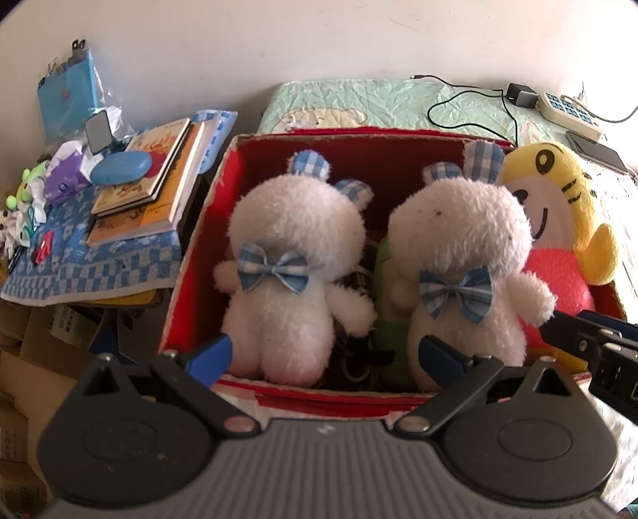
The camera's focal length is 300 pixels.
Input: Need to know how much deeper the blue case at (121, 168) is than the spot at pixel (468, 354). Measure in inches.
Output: approximately 9.9 inches
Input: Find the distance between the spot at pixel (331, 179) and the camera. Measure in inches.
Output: approximately 9.9 inches
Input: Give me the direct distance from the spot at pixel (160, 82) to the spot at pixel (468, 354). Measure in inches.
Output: approximately 30.2 inches
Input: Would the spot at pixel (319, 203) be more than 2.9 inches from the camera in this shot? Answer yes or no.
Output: yes
